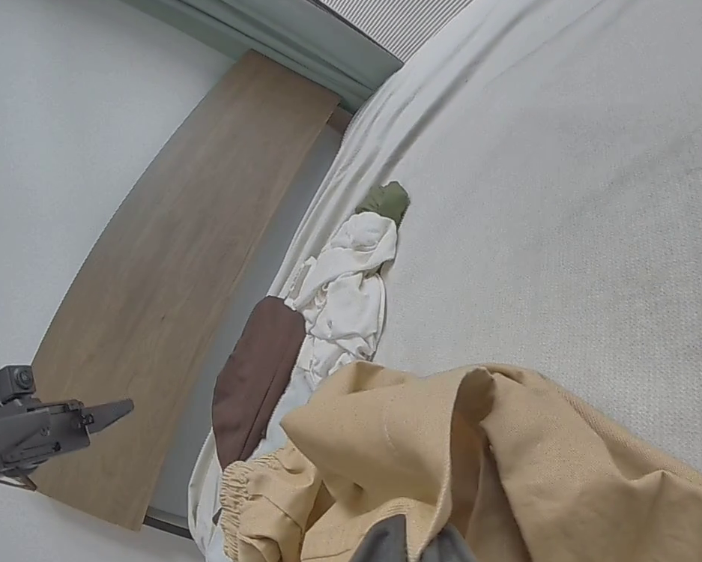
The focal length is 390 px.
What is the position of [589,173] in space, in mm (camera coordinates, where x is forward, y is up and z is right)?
(240, 80, 166)

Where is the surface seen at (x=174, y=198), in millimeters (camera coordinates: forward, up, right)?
(1070, 237, -503)

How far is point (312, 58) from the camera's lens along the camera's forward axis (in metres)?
1.28

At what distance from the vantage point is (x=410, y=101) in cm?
80.1

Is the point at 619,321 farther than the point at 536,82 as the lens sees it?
No

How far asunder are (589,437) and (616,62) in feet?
1.05

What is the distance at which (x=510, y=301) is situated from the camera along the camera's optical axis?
25.8cm

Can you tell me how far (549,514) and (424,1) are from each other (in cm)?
138.4

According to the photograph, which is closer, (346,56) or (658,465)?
(658,465)

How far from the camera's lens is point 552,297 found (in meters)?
0.23

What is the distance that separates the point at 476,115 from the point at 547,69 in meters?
0.11

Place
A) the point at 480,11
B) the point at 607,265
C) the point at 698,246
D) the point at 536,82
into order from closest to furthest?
1. the point at 698,246
2. the point at 607,265
3. the point at 536,82
4. the point at 480,11

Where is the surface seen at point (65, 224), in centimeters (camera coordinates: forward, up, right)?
(96.7, 16.7, -79.3)

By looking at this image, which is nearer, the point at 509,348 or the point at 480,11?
the point at 509,348

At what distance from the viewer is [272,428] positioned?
0.50 metres

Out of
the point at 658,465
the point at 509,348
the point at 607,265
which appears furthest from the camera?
the point at 509,348

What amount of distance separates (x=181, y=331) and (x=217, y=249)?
24.5 centimetres

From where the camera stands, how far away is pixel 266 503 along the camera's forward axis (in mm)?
220

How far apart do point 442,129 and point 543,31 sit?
19.4cm

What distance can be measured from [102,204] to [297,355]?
87.6cm

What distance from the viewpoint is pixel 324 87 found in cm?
140.0

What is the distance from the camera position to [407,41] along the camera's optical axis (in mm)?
1218

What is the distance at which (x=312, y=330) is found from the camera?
1.640 ft
